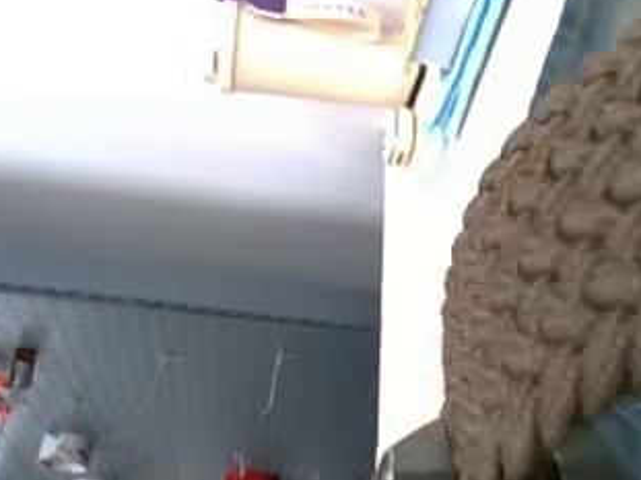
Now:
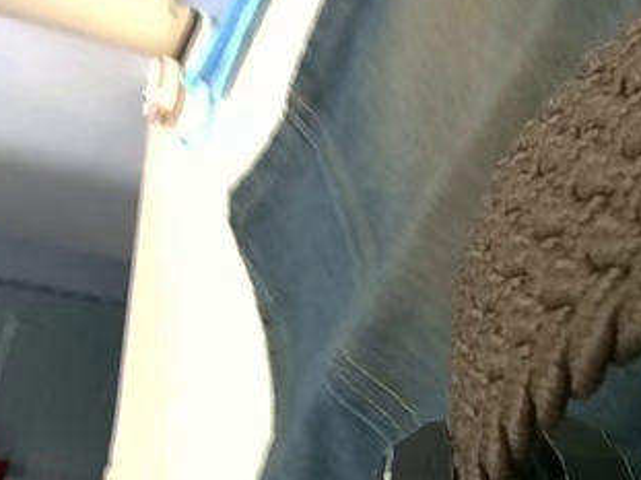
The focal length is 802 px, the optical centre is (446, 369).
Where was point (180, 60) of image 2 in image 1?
[412, 109]
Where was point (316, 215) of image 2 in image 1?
hidden
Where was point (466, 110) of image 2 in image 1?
out of view
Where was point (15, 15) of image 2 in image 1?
[276, 92]
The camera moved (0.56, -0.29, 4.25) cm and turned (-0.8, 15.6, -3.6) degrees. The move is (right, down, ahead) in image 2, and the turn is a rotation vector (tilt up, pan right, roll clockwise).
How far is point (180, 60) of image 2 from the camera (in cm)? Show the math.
In image 1: (412, 109)
Lens distortion: small
Without the rotation = (412, 109) rotated by (0.8, -15.6, 3.6) degrees = (203, 75)
Parallax in x = 203 - 180 = 23 px
Pixels from centre = 203 - 446 = -243 px
Depth = (focal length * move right - pixels from centre * move ahead) / parallax = (802 * 0.56 - (-243) * 4.25) / 23 = (449.12 - (-1032.75)) / 23 = 1481.87 / 23 = 64.4 cm
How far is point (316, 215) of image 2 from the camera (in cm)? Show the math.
In image 1: hidden, so can't triangulate
Estimated depth ≈ 30.9 cm
